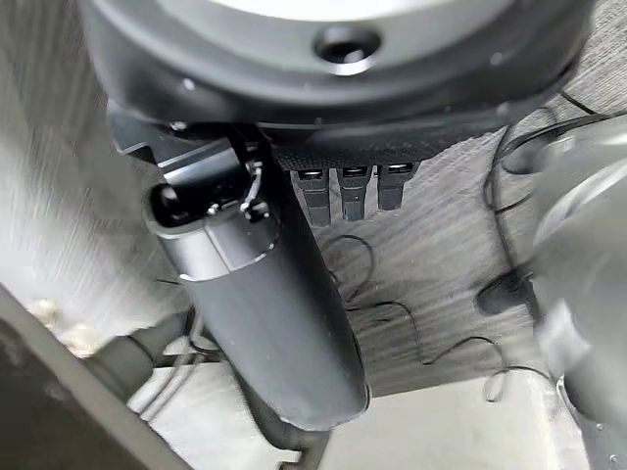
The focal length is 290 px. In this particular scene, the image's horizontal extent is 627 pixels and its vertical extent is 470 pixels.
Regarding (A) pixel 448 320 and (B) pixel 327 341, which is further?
(A) pixel 448 320

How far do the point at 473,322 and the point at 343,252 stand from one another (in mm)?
366

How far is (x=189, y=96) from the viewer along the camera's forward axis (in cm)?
5.0

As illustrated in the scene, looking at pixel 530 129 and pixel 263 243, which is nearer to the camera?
pixel 263 243

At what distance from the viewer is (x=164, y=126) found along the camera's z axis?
61 mm

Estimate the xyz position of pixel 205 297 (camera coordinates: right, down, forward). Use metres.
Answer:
(-0.027, 0.013, 0.075)

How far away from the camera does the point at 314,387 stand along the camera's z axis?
95 mm

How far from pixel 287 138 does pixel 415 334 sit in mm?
853

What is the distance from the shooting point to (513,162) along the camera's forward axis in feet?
1.767

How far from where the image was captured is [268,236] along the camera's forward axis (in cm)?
7.2

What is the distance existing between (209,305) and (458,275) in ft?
2.357

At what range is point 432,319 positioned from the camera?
77.7 cm

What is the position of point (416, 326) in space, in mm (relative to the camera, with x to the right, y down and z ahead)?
(285, 219, 807)

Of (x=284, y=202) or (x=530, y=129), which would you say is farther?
(x=530, y=129)

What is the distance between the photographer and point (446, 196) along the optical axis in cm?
61.6

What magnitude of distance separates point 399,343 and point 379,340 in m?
0.057

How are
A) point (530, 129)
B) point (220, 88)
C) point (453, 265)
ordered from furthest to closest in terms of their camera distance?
point (453, 265)
point (530, 129)
point (220, 88)

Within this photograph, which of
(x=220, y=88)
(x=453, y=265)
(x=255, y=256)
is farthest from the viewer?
(x=453, y=265)

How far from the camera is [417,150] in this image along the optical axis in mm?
73

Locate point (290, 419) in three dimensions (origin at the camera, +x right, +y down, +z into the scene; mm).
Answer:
(-8, 61, 105)

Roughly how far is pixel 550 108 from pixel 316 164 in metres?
0.606

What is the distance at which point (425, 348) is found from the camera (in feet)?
2.716

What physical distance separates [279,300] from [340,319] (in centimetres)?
2.8
